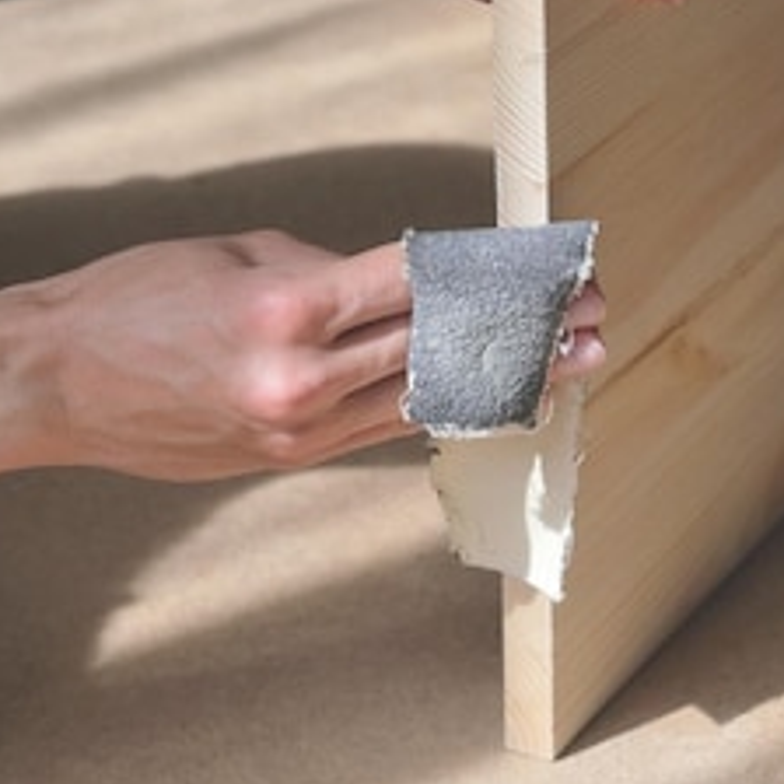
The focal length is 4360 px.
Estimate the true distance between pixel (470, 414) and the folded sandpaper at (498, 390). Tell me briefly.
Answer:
Approximately 0.01 meters.
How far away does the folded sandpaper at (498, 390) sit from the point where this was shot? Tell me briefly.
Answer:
Looks like 1.26 meters.
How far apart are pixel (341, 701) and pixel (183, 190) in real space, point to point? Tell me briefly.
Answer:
Somewhere around 0.32 meters.
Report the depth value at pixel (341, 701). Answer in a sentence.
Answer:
I'd say 1.41 meters.
